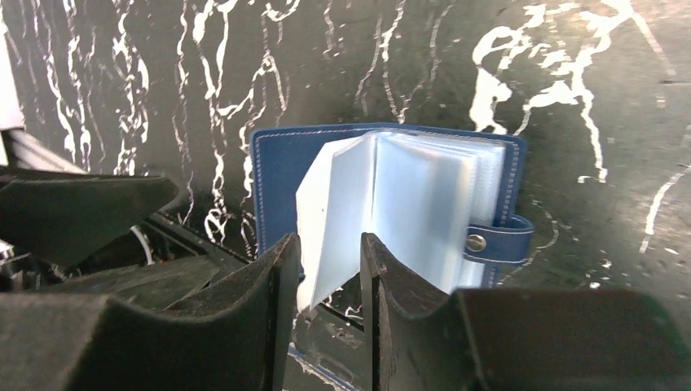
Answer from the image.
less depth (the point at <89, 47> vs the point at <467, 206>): point at <467, 206>
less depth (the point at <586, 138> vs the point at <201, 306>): point at <201, 306>
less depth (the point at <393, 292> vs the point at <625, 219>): point at <393, 292>
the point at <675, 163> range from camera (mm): 153
